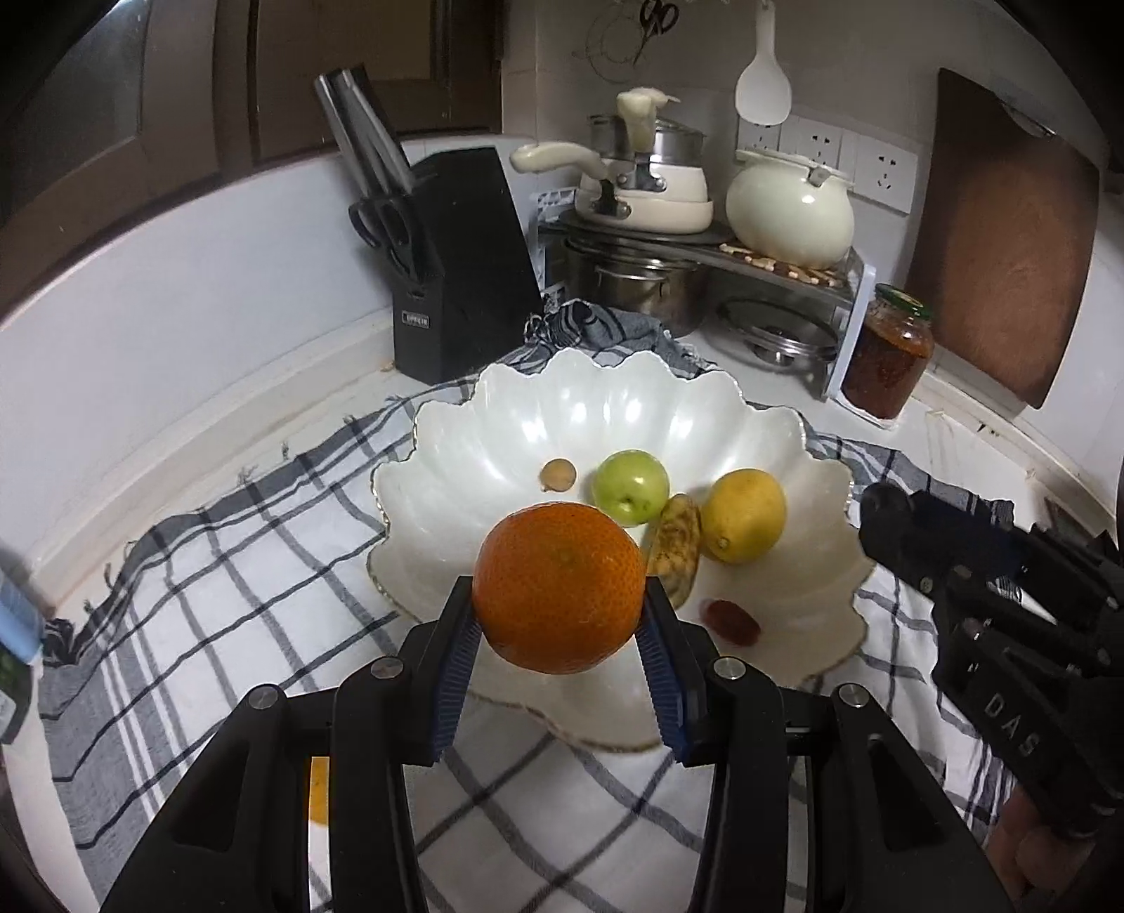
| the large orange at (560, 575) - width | 4.2 cm |
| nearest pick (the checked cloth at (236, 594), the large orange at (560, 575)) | the large orange |
